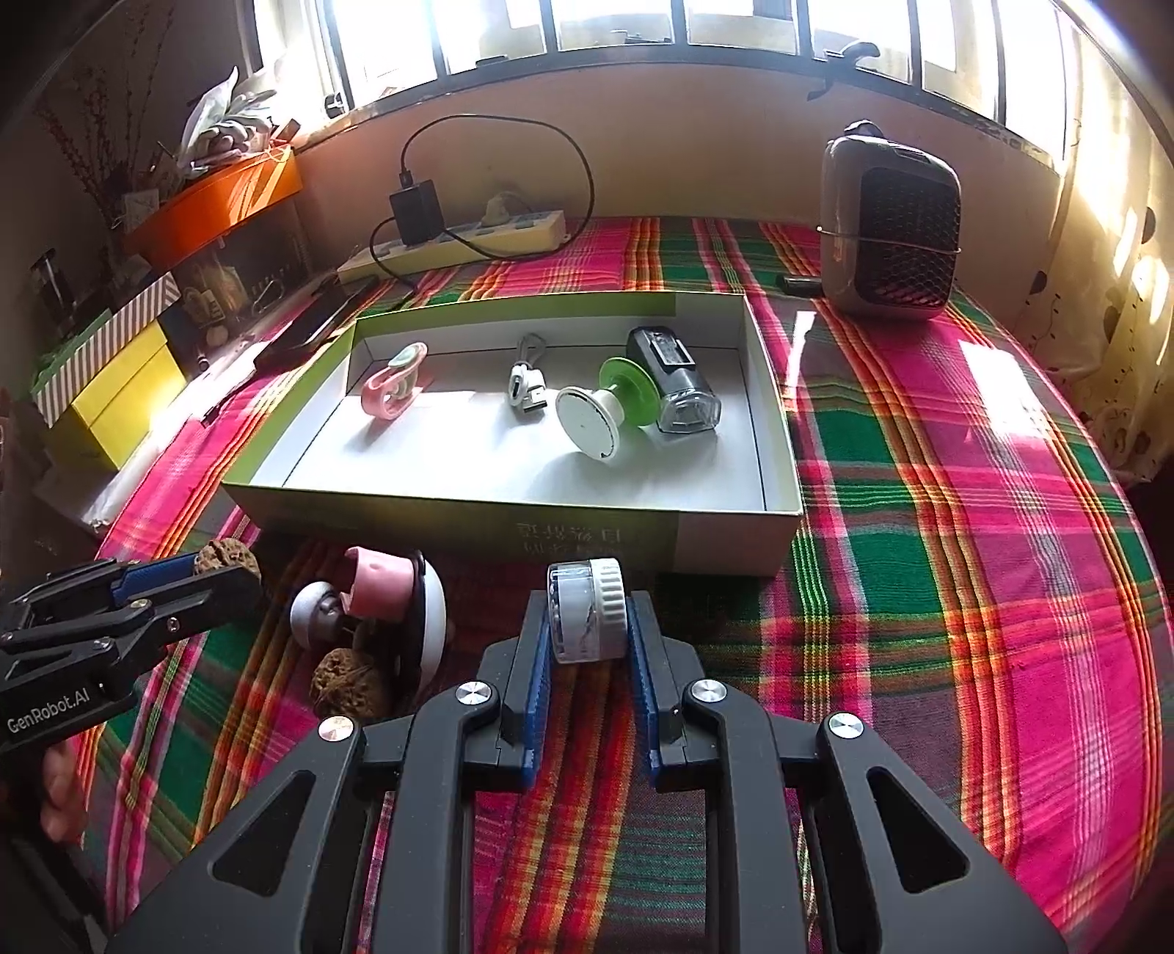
> Wedging a spacer between the white ball seen at <316, 613> and the white ribbed cap seen at <588, 613>, should it be placed just right or left of the white ball seen at <316, 613> in the image?
right
> Scrolling through this picture from its lower end, which of the white ribbed cap seen at <588, 613> or the small heater seen at <892, 232> do you come across first?
the white ribbed cap
> Using screen coordinates where y increases downward, is the dy needed to move a cursor from the white ball seen at <316, 613> to the small heater seen at <892, 232> negative or positive?
negative
> From the camera's spot, on which side of the small heater seen at <892, 232> should I tell someone to look for the power strip seen at <451, 248>, right or left?
left
> After a quarter turn clockwise, is the small heater seen at <892, 232> below or above the white ribbed cap seen at <588, 613>?
below
> Suppose the white ball seen at <316, 613> and a cup placed at the exact middle of the image trade positions. Which way does the white ball seen at <316, 613> travel, left or right?
right
